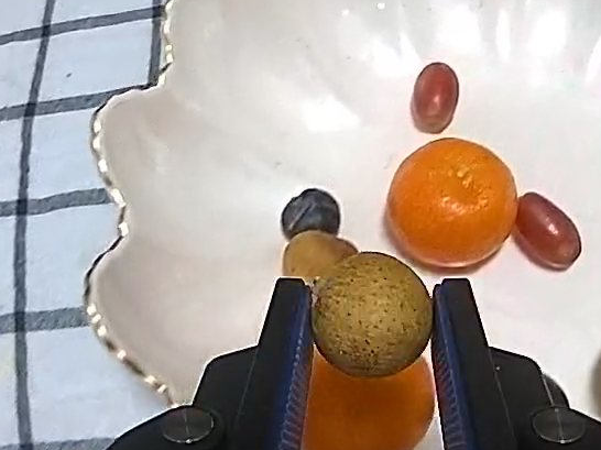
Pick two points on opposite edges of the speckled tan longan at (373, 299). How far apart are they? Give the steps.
Real span ≈ 2.3 cm
Edges: (373, 252), (373, 379)
Span in pixels = 379 - 252 = 127 px
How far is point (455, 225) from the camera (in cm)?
22.0
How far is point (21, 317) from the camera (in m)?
0.230
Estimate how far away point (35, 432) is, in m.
0.203
